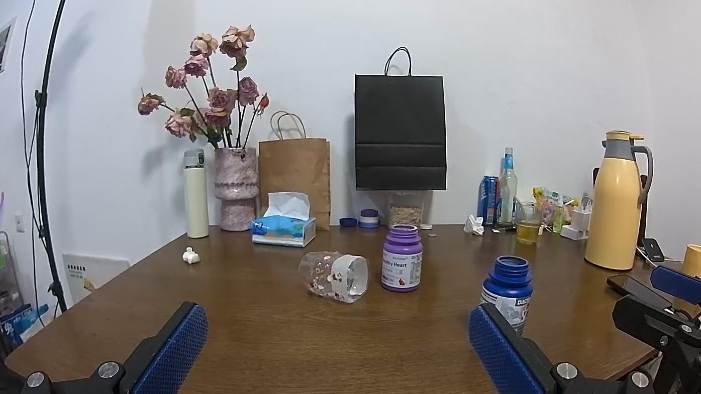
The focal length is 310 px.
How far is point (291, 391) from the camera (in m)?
0.251
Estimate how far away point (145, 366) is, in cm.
6.5
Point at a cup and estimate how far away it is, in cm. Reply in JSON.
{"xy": [334, 278], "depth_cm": 42.6}
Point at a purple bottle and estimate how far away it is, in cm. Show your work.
Location: (402, 260)
Edge pixels: (399, 292), (404, 224)
Apparent size = √((404 − 399)² + (292 − 224)²) = 68 px
True size ≈ 10.8 cm
Distance = focal length × true size / apparent size = 310 × 10.8 / 68 = 49.2 cm
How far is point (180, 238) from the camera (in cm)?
76.7
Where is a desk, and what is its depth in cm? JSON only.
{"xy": [289, 362], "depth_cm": 29.5}
